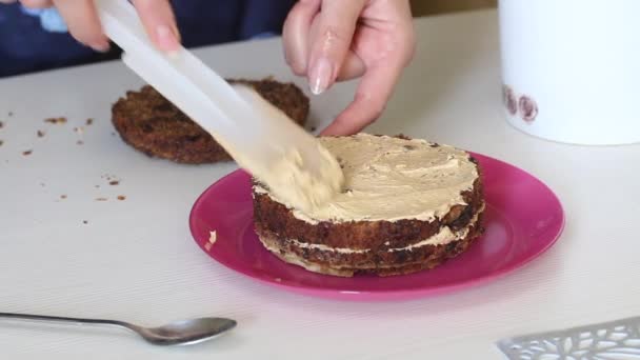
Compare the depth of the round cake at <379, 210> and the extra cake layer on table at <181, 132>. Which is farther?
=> The extra cake layer on table
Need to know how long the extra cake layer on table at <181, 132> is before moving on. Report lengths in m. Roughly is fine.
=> About 0.16 m
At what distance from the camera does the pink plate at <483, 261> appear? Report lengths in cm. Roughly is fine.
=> About 95 cm
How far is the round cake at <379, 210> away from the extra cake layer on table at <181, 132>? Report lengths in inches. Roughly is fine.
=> About 10 in
